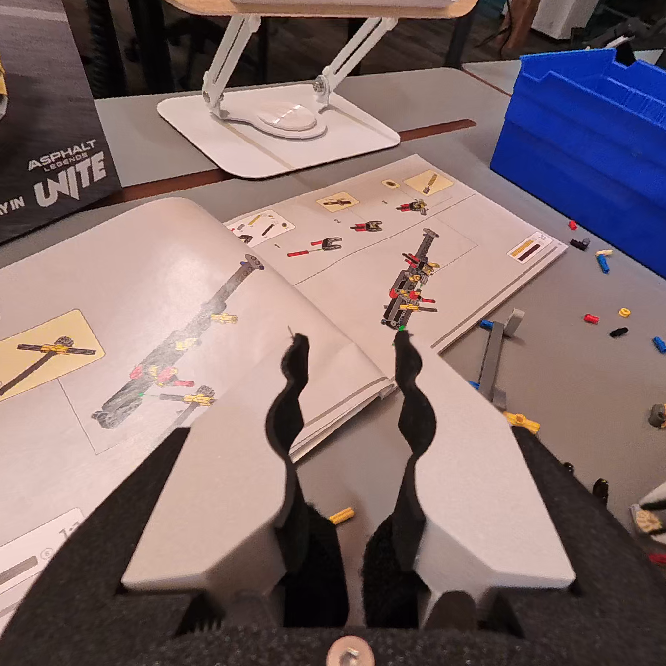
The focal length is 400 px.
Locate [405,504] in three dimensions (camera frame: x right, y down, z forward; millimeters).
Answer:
(15, 34, 73)

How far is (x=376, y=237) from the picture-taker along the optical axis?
34.8 cm

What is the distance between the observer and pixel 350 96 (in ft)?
1.85

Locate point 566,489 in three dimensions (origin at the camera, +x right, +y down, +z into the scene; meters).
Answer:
(0.047, 0.031, 0.072)

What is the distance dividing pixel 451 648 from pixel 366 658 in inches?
0.43

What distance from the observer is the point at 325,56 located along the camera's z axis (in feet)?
9.03

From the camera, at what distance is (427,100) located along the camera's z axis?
602mm

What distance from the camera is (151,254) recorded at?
0.27 m

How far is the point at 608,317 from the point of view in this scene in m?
0.32

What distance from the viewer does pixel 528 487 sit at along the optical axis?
73 millimetres

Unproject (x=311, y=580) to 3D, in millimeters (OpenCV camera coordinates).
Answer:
(-9, 110, 163)

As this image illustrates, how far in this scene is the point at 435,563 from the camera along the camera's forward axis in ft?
0.21

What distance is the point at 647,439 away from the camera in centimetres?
24.0
